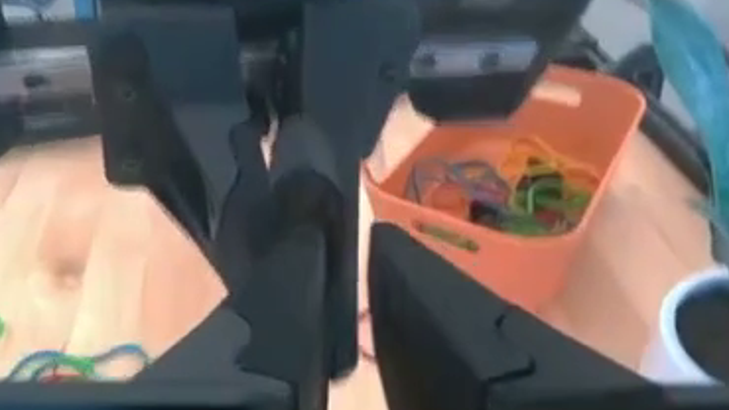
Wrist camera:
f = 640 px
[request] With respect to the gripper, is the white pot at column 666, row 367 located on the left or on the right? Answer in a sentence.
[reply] Relative to the end effector, the white pot at column 666, row 367 falls on the right.
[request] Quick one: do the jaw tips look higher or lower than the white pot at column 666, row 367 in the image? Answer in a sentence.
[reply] In the image, the jaw tips appear higher than the white pot at column 666, row 367.
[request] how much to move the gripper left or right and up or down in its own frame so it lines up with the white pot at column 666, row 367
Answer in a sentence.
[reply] The sideways and vertical offset from the gripper's axis to the white pot at column 666, row 367 is 173 mm right and 143 mm down.
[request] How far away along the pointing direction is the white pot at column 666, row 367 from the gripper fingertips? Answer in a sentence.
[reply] For the fingertips to be even with the white pot at column 666, row 367, the arm must advance 153 mm.
